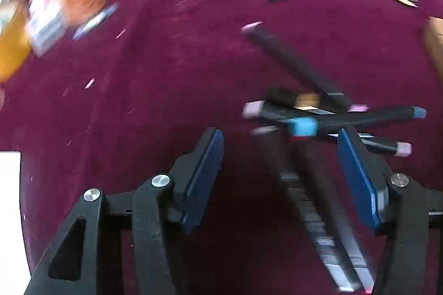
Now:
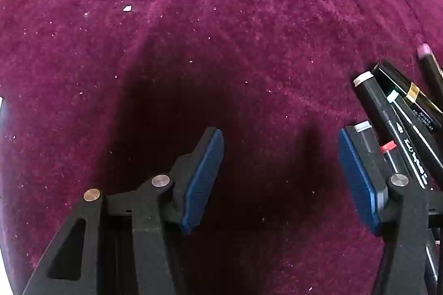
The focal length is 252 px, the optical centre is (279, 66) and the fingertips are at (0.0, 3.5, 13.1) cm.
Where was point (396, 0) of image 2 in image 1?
[313, 16]
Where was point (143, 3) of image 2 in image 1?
[98, 78]
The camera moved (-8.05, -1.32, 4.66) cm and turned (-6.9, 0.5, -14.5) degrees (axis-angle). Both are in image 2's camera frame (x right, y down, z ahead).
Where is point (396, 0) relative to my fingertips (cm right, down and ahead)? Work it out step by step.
Same point in image 1: (313, 16)
Lens distortion: too large to triangulate
Depth by eye ~ 26.1 cm
Right of the camera ~ 13.6 cm
Down from the camera ~ -7.6 cm
From the fingertips = (right, down, depth) - fingertips = (13.6, -7.6, 26.1) - (0.0, 3.5, 13.1) = (13.6, -11.1, 13.0) cm
Would the fingertips close on that exact spot? no
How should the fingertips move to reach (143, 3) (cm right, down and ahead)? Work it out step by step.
Same point in image 1: (98, 78)
Lens distortion: too large to triangulate
Depth by eye ~ 15.0 cm
Right of the camera ~ -9.3 cm
Down from the camera ~ -4.3 cm
From the fingertips = (right, down, depth) - fingertips = (-9.3, -4.3, 15.0) - (0.0, 3.5, 13.1) = (-9.3, -7.8, 1.9) cm
Would the fingertips close on that exact spot? no
